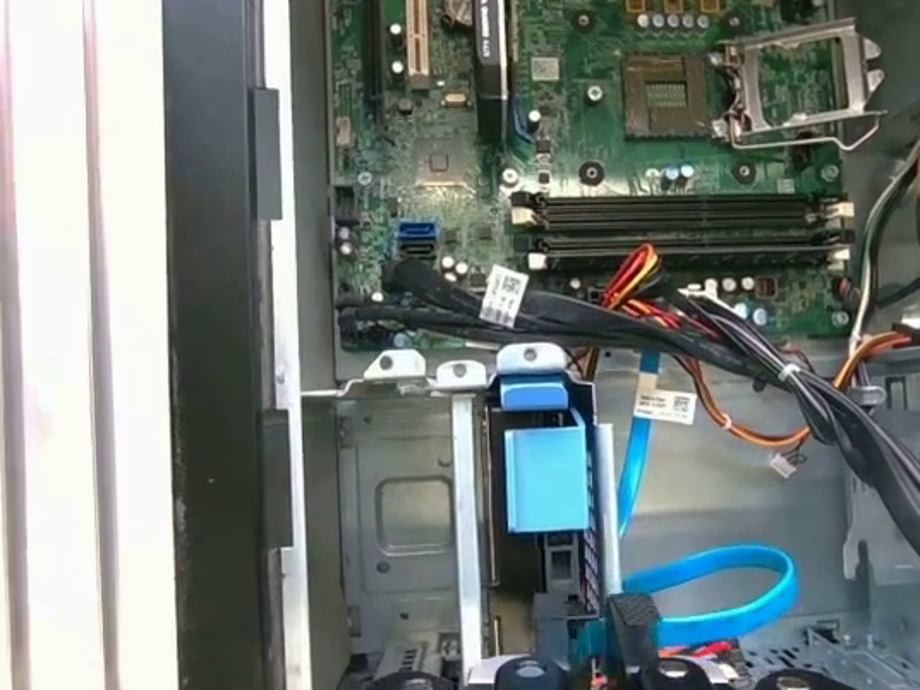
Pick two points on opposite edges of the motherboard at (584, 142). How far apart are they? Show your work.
True span ≈ 22.3 cm
Edge pixels: (332, 147), (815, 139)
Span in the image = √((815 - 332)² + (147 - 139)²) = 483 px
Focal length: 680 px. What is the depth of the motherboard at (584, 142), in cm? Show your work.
Distance from the camera = focal length × true span / span in the image = 680 × 22.3 / 483 = 31.4 cm
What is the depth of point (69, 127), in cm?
14.7
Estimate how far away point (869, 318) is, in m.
0.32
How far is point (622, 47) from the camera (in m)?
0.33
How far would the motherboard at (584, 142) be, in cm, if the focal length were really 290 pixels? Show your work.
Distance from the camera = focal length × true span / span in the image = 290 × 22.3 / 483 = 13.4 cm
